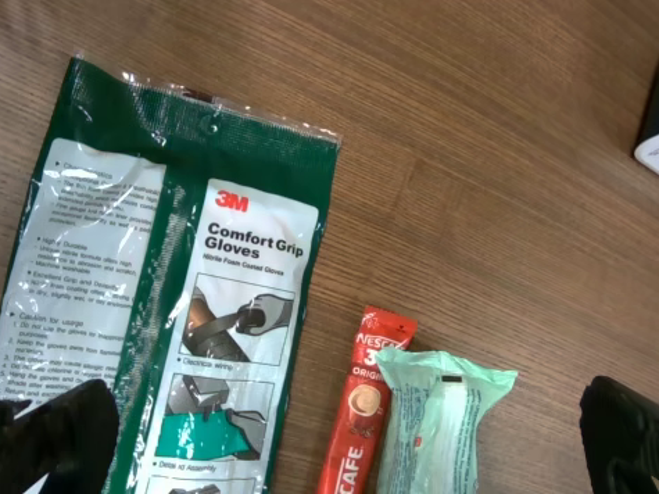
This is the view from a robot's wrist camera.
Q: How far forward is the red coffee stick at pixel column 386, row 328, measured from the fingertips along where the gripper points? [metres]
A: 0.135 m
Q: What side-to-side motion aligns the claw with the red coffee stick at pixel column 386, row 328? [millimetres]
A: right: 19 mm
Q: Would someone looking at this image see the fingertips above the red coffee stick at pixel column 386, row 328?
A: no
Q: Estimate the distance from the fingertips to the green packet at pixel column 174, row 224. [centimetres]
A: 15.0 cm
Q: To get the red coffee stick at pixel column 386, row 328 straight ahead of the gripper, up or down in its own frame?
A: down
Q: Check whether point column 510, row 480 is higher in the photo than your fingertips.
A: no
